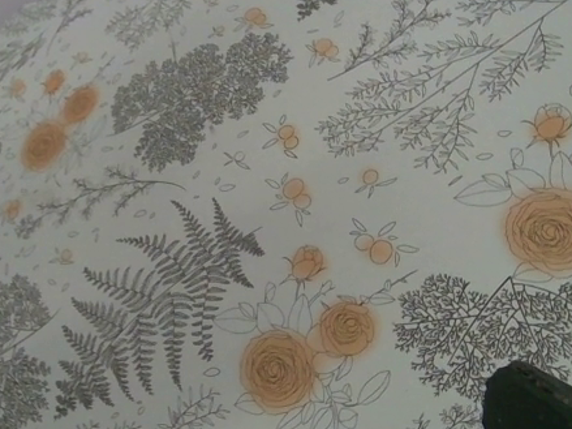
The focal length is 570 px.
Is the spot at pixel (559, 138) or is the spot at pixel (276, 33) the farther one from the camera?
The spot at pixel (276, 33).

From the camera, how far is the spot at pixel (110, 257)?
0.344 m.

I'd like the distance from the camera to the spot at pixel (278, 330).
0.300 m.

Give me the depth of the spot at pixel (351, 374).
0.282 m.

Could you estimate how far the spot at pixel (347, 334) is from the camera?
0.290 m.

Depth of the spot at pixel (130, 376) from the viewer?
0.314 m.

Please compute the straight-line distance between the spot at pixel (559, 138) and the spot at pixel (347, 334).
0.141 m.

What's the as-the-crow-flies distance from the spot at pixel (351, 374) to the spot at pixel (130, 376)?
0.123 m.

